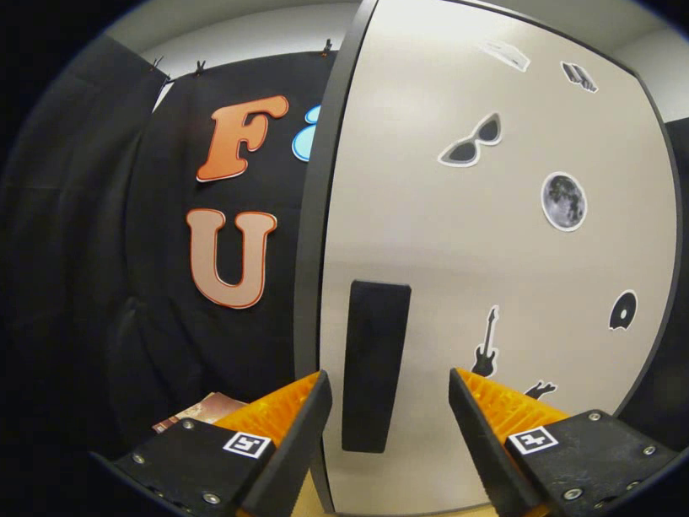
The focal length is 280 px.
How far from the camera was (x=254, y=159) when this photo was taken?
0.75 m

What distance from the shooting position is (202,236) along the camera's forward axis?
2.552ft

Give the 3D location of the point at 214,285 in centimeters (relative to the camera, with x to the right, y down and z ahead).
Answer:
(-39.5, 9.0, 76.8)

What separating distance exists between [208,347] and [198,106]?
39.45 inches

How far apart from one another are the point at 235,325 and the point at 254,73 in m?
1.02

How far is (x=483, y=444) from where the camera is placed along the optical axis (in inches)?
2.83

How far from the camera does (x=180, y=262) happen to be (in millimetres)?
802

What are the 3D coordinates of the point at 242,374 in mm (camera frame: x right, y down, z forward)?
(-328, 398, 741)

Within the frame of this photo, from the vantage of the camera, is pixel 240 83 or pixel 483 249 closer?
pixel 483 249

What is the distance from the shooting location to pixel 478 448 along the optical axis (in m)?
0.07

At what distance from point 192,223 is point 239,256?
0.23 metres

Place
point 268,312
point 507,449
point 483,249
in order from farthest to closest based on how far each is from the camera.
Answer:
point 268,312 > point 483,249 > point 507,449

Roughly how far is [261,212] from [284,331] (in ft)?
1.24

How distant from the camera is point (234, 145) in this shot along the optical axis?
30.09 inches

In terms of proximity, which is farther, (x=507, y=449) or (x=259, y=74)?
(x=259, y=74)

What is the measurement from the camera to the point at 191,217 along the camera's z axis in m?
0.79

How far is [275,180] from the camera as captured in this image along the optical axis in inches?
29.01
